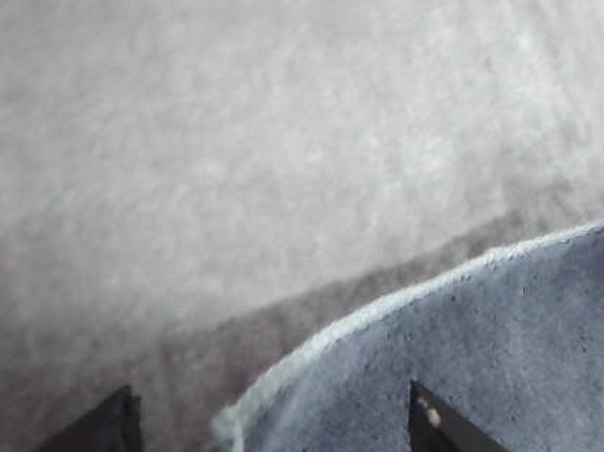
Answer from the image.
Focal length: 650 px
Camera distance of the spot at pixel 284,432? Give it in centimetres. 15.0 cm
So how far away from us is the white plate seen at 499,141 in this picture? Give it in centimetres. I can't find the white plate in this picture.
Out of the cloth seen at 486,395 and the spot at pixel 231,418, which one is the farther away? The cloth seen at 486,395
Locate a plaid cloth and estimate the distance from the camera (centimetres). There isn't a plaid cloth in this view.
